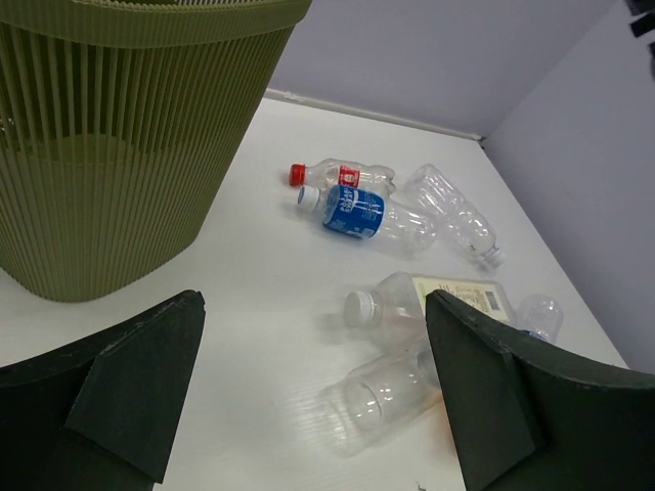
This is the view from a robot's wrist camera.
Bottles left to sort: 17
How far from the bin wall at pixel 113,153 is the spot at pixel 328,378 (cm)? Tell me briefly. Looks like 31.2 cm.
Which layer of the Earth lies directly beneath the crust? The mantle.
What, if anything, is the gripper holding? Nothing plainly visible.
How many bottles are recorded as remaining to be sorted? The record states that 17 bottles remain to be sorted.
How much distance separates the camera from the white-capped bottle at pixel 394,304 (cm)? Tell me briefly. 45.3 cm.
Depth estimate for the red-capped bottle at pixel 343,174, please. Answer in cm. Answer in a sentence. It's roughly 57.7 cm from the lens.
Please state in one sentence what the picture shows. The picture shows a gripper's view of plastic bottles scattered on a white surface beside a ribbed green bin.
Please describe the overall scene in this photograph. Several empty plastic bottles lie on a white surface, some with coloured labels. A ribbed olive-green bin stands to the left, and plain pale walls enclose the back and right. Two dark gripper fingers extend into the view from the lower corners.
